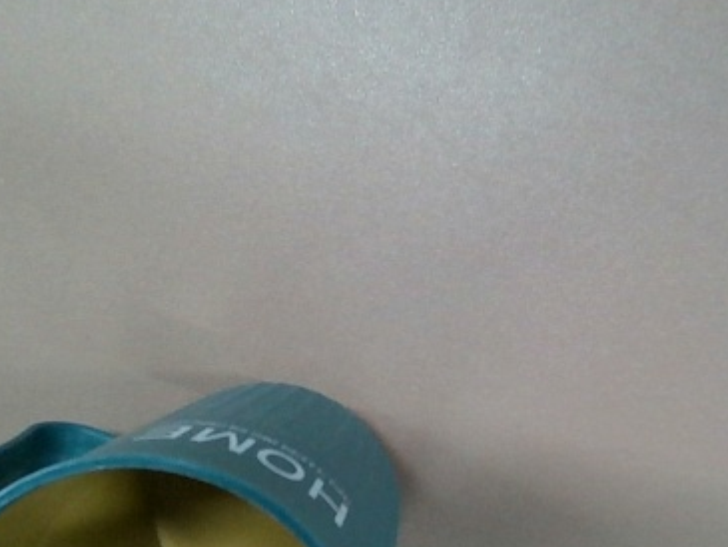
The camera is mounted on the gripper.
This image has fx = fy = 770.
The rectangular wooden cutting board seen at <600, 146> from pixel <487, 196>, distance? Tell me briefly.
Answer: I don't see the rectangular wooden cutting board anywhere in the frame.
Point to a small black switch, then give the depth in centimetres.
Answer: I can't tell, because I don't see any small black switch.
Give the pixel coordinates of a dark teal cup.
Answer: <184, 528>
